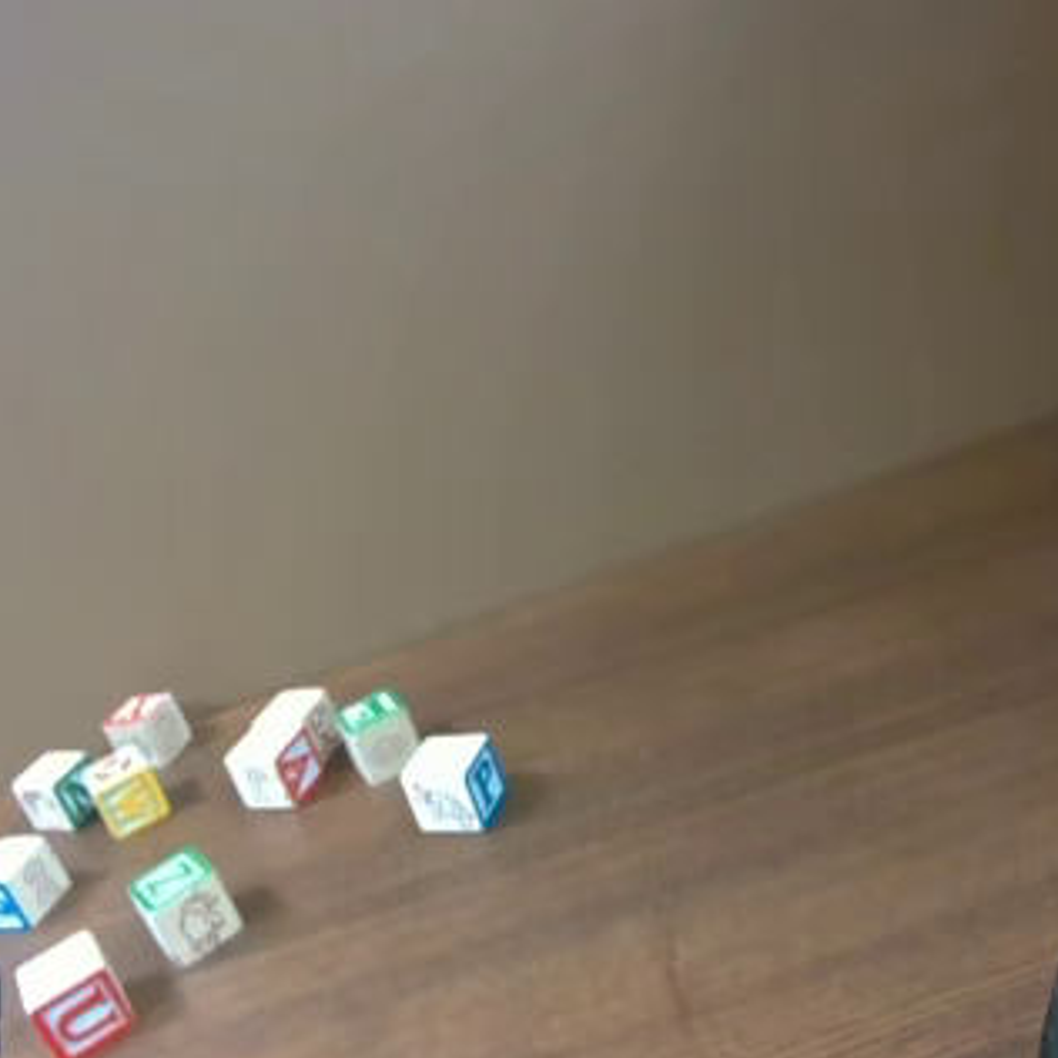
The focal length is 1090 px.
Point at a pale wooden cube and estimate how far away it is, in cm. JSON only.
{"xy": [179, 895], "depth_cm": 42.8}
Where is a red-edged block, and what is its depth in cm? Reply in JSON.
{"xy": [75, 999], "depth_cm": 39.6}
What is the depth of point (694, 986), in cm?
34.4
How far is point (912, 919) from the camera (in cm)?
34.2
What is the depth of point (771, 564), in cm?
59.6
